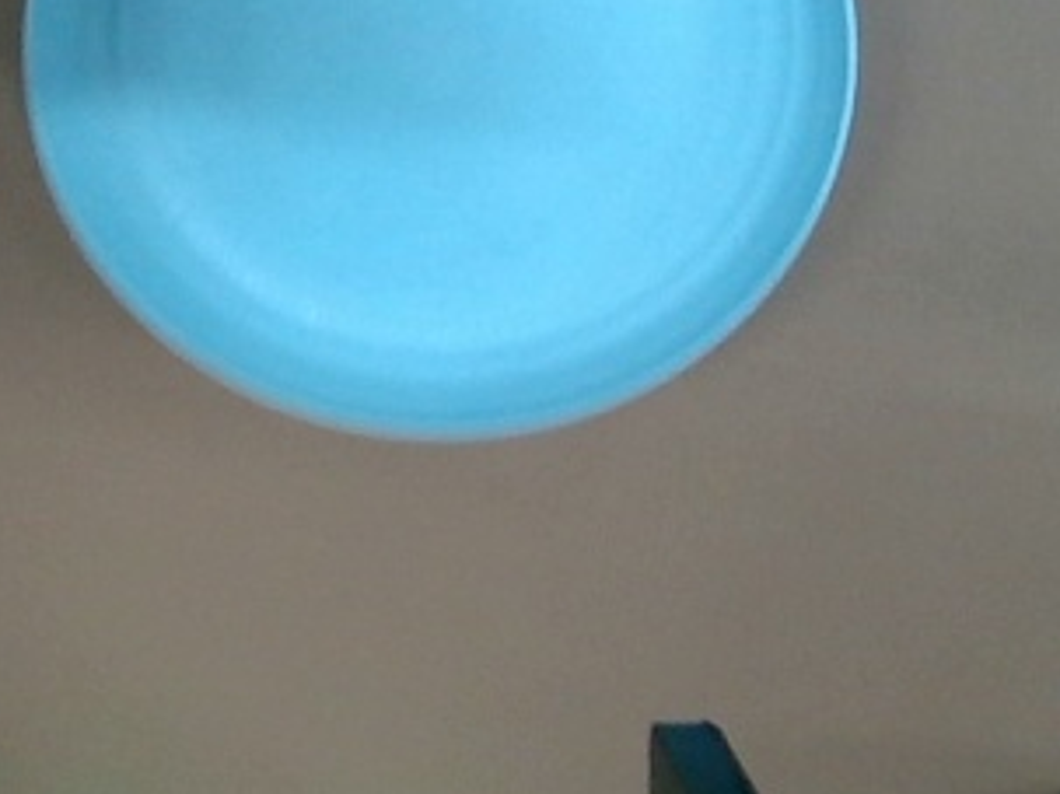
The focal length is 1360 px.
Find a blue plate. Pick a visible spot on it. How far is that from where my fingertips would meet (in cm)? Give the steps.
Where the fingertips would meet: pixel (255, 743), depth: about 16.4 cm
Blue plate: pixel (442, 19), depth: about 33.7 cm
Ahead = object depth - fingertip depth = 33.7 - 16.4 = 17.3 cm
Right of the fingertips: about 3.5 cm
Down from the fingertips: about -11.7 cm
Total distance = sqrt(ahead^2 + right^2 + down^2) = sqrt(17.3^2 + 3.5^2 + (-11.7)^2) = 21.2 cm
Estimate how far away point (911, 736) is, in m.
0.44
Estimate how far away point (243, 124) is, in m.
0.36
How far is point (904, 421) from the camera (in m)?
0.38
